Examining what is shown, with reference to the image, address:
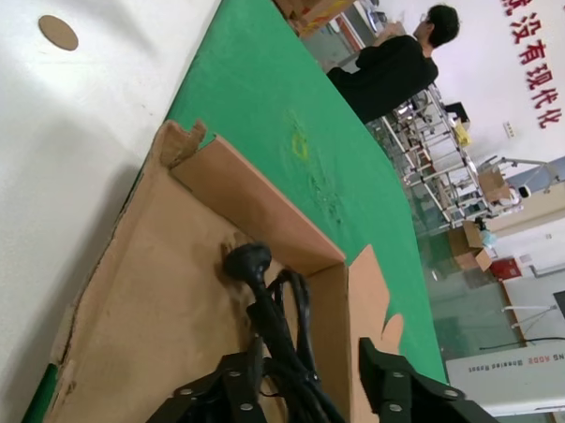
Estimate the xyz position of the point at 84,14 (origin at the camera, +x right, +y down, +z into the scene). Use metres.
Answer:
(-0.154, -0.153, 0.285)

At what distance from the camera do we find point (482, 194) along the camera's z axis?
457.1 centimetres

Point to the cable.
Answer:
(269, 305)

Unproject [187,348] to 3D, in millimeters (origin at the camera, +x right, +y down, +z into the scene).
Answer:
(-61, 88, 234)

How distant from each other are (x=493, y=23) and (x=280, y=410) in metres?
5.359

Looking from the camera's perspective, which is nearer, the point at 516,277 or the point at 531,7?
the point at 531,7

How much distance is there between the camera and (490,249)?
5297 mm

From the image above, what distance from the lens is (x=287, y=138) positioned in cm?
48.0

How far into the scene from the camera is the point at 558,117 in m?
4.915

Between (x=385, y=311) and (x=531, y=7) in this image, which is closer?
(x=385, y=311)

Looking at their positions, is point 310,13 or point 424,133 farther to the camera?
point 424,133

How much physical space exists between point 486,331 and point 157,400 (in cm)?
539.8

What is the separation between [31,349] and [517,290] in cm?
741.3

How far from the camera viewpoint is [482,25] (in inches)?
172.12

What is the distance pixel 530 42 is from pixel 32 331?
5697 mm

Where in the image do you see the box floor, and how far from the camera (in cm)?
(155, 308), 22.6 cm

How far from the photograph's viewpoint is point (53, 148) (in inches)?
8.72

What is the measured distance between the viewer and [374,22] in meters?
2.585

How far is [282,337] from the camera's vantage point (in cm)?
25.4
